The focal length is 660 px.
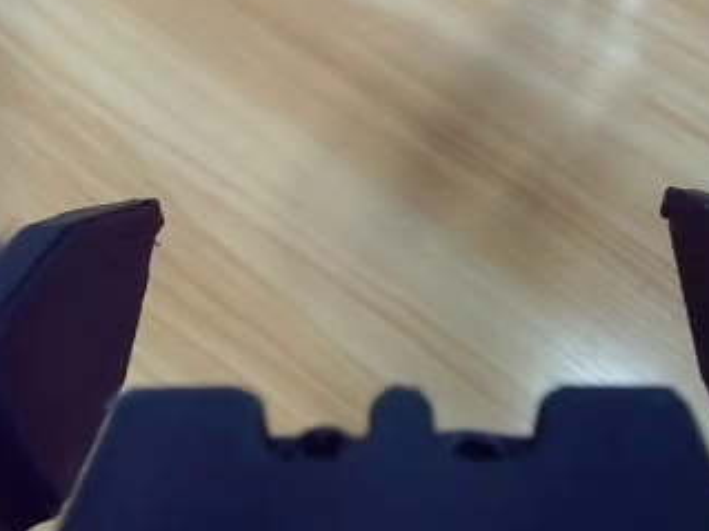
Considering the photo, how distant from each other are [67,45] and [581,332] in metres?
0.302

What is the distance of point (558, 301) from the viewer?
0.293 metres

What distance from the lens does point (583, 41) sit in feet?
0.973

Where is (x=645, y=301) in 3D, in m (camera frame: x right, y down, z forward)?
(0.129, 0.016, 0.285)

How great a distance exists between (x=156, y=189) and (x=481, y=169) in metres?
0.164

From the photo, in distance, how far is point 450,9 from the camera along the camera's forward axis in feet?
1.024

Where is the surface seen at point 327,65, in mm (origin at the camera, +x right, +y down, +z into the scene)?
(-13, -99, 325)

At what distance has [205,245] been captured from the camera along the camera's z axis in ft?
1.097

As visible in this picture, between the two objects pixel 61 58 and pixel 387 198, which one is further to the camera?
pixel 61 58

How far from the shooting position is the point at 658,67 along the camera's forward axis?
28.8cm

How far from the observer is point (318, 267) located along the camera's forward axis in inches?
12.61

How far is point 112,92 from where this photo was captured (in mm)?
352

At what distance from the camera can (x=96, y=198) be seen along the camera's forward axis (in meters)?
0.350

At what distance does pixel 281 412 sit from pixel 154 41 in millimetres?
201

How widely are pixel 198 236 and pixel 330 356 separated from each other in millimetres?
90

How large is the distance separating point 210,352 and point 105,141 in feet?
0.406

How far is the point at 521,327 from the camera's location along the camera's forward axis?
0.296 m

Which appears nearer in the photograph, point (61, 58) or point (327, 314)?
point (327, 314)

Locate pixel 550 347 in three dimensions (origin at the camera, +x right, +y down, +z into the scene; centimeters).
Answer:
(8.8, 3.7, 29.3)

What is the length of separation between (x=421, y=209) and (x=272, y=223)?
74mm
